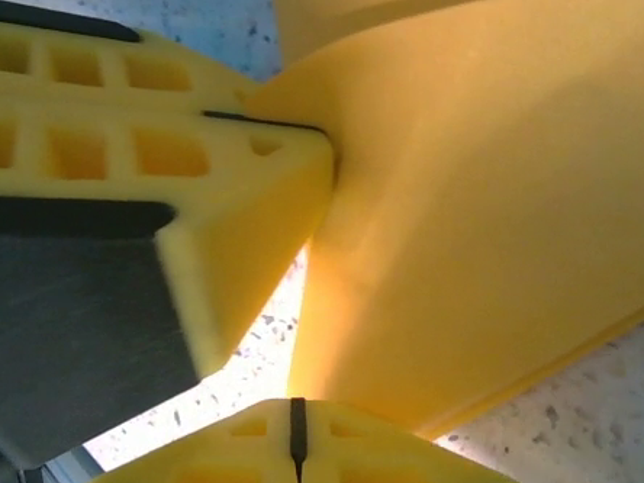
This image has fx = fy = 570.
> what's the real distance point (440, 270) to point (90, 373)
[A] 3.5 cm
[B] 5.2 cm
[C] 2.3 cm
[B]
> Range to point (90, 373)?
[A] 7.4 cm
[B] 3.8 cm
[A]
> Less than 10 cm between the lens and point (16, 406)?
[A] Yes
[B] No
[A]
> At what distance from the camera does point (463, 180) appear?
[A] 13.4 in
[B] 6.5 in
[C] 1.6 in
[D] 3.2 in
[D]
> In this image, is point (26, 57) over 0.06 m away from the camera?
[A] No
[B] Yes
[B]
